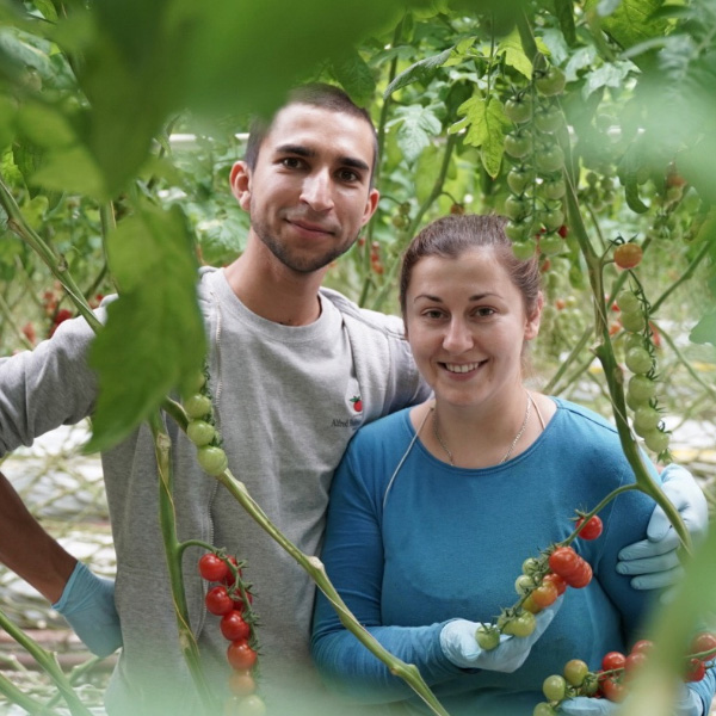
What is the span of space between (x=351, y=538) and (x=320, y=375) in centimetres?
22

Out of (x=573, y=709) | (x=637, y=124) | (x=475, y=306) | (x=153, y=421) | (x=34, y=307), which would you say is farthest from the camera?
(x=34, y=307)

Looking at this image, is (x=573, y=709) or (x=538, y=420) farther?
(x=538, y=420)

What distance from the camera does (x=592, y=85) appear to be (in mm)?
1083

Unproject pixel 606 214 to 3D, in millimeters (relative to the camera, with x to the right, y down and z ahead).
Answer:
(544, -315, 2121)

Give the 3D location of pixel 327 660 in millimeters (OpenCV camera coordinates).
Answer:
(-37, 366, 1173)

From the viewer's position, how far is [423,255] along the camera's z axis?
1252 mm

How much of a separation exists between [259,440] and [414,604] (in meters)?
0.28

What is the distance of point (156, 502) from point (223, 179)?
0.93 m

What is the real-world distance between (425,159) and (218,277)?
0.60m

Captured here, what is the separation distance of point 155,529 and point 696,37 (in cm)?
105

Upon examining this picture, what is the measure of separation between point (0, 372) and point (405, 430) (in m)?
0.52

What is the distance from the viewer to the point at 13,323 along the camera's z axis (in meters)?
2.23

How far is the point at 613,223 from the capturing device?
277cm

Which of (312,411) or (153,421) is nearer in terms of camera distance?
(153,421)

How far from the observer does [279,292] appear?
1283 millimetres

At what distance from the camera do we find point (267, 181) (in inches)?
49.8

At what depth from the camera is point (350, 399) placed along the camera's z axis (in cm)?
131

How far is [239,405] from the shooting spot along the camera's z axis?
1.23 meters

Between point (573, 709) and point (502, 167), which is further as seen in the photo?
point (502, 167)

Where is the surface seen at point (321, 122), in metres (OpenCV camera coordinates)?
(-0.05, -0.31, 1.28)

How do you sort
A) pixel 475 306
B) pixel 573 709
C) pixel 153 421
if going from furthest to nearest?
pixel 475 306
pixel 573 709
pixel 153 421

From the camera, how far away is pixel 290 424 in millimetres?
1252
